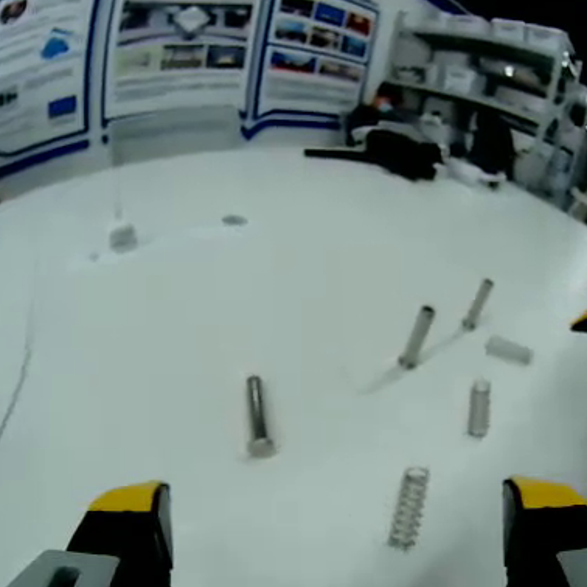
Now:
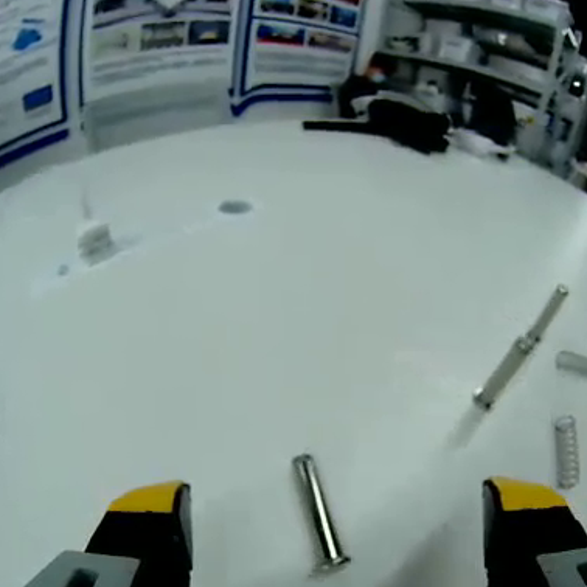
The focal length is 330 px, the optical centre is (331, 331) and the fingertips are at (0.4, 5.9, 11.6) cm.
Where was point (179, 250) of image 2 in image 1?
[187, 250]
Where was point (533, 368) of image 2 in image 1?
[461, 351]
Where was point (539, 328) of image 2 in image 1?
[473, 315]
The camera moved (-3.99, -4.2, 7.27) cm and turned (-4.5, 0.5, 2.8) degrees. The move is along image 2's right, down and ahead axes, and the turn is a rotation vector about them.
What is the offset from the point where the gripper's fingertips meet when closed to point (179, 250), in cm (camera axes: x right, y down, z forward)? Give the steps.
Same point in image 1: (187, 250)
Lens distortion: too large to triangulate
Estimated depth ≈ 28.5 cm
Right of the camera ≈ -14.6 cm
Down from the camera ≈ -7.8 cm
Offset = (right, down, depth) − fingertips = (-14.6, -7.8, 28.5) − (0.4, 5.9, 11.6) = (-15.0, -13.7, 16.9) cm
Between the fingers? no
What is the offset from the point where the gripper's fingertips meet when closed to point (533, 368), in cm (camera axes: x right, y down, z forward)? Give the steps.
Same point in image 1: (461, 351)
Lens distortion: too large to triangulate
Estimated depth ≈ 23.4 cm
Right of the camera ≈ 16.6 cm
Down from the camera ≈ 3.1 cm
Offset = (right, down, depth) − fingertips = (16.6, 3.1, 23.4) − (0.4, 5.9, 11.6) = (16.2, -2.8, 11.8) cm
Between the fingers? no
